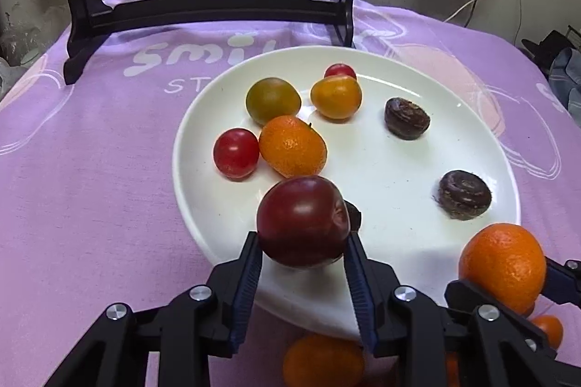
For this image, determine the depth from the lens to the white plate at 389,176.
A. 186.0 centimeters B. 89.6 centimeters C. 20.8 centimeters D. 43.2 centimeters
C
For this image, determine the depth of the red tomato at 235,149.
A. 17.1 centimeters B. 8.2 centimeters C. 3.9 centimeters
A
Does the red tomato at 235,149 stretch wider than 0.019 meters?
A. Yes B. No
A
